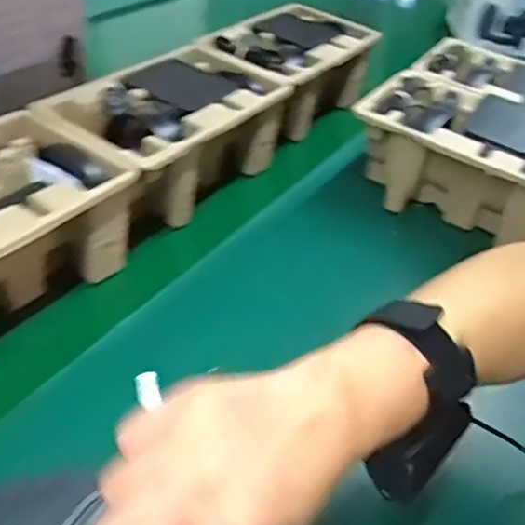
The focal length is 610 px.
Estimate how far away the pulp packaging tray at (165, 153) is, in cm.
64.7
